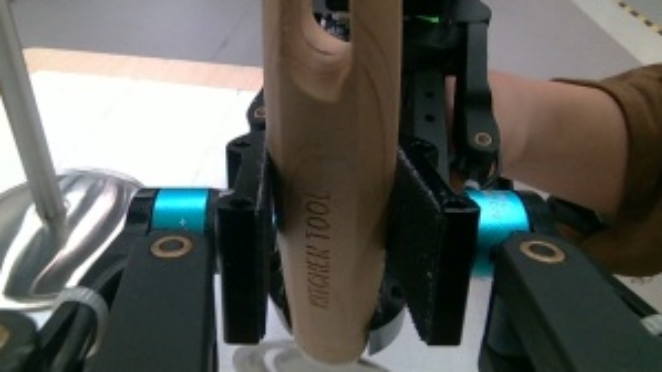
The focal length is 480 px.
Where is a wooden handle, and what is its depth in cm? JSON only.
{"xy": [331, 78], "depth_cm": 8.1}
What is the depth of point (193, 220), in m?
0.084
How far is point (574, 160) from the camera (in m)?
0.257
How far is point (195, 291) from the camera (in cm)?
6.2
